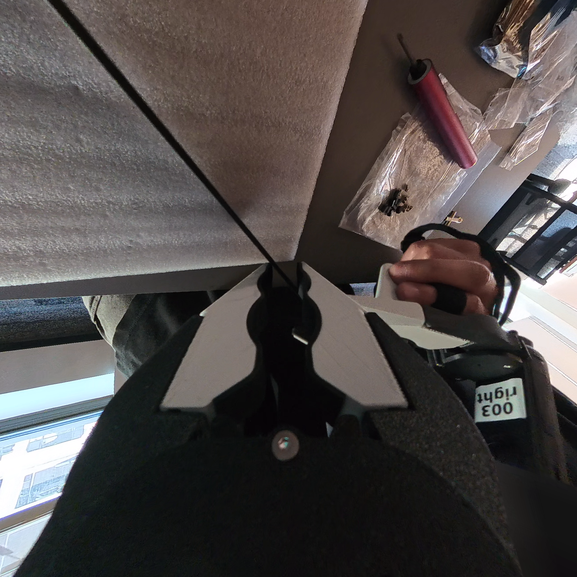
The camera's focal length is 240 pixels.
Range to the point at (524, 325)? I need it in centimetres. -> Estimated at 385.5 centimetres.
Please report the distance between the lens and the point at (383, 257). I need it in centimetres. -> It's roughly 38.8 centimetres from the lens.
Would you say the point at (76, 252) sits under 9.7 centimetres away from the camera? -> no
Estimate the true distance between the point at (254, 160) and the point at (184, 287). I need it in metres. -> 0.147 metres or so.
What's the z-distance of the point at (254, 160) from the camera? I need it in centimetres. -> I'd estimate 20.4 centimetres.
